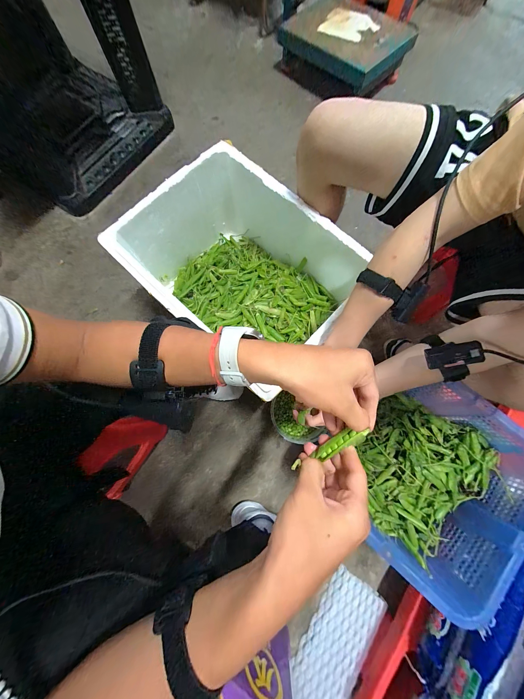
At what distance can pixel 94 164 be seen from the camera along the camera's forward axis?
0.911m

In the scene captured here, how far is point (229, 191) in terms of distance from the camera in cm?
70.3

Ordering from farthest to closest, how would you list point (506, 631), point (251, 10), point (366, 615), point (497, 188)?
point (251, 10) → point (366, 615) → point (506, 631) → point (497, 188)

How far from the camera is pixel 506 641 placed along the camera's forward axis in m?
0.405

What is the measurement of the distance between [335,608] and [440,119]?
119.8cm

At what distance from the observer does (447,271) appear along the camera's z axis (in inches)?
24.09

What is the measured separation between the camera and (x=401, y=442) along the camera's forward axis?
1.978 ft

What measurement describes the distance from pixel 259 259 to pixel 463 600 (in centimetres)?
95.4

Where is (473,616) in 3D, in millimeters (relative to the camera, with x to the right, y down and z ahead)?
(364, 460, 390)

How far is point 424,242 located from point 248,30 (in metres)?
1.603

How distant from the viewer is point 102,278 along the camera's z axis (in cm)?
89.8

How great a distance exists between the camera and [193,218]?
740 millimetres

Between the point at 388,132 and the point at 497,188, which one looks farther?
the point at 388,132

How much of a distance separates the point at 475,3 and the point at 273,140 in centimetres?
129.1

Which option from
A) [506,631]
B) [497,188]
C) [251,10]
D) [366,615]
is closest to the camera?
[497,188]

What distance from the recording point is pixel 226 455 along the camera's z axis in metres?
0.765

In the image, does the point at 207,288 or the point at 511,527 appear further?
the point at 207,288

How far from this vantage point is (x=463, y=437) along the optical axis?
1.741 ft

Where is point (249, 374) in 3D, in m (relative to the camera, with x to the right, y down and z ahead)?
(-0.012, 0.025, 0.220)

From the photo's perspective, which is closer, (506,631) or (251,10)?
(506,631)

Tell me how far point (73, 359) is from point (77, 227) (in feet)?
3.433

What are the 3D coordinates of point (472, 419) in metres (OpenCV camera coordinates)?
(0.482, 0.161, 0.518)

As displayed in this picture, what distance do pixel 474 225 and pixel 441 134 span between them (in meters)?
0.280
